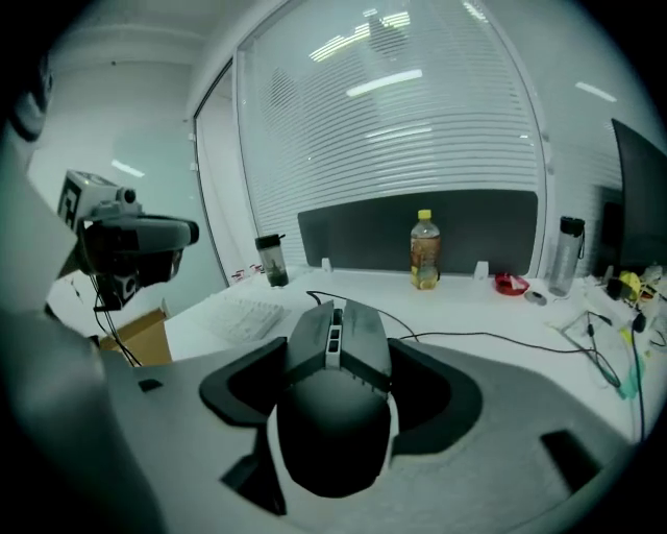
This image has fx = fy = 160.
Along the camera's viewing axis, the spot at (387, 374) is 7.7 cm out.
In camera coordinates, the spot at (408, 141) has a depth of 38.1 cm.
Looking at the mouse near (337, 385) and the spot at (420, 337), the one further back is the spot at (420, 337).
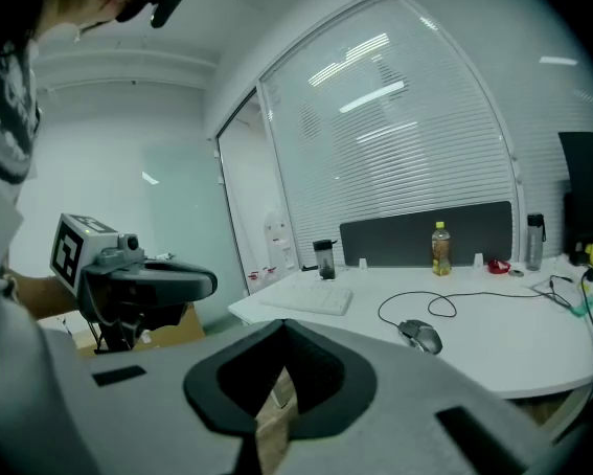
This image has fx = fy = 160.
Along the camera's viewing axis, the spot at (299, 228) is 109.1 cm out.
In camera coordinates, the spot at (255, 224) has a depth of 221.2 cm.
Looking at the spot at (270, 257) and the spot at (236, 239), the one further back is the spot at (270, 257).
